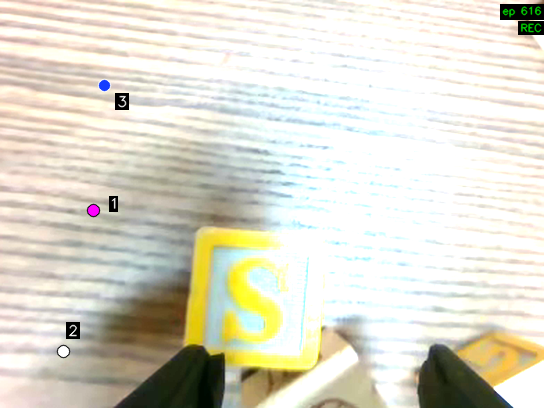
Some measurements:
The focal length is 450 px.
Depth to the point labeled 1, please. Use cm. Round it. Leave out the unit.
13

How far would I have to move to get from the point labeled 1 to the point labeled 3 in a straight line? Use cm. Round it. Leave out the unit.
4

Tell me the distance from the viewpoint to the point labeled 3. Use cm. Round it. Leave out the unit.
14

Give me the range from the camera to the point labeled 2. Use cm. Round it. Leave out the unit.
13

